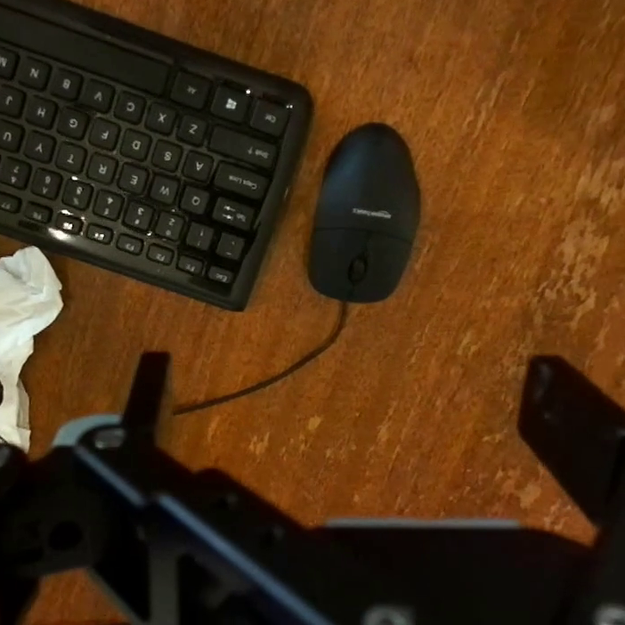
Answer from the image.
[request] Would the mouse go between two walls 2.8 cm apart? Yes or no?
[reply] No.
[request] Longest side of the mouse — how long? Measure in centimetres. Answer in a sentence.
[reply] It measures roughly 10.4 cm.
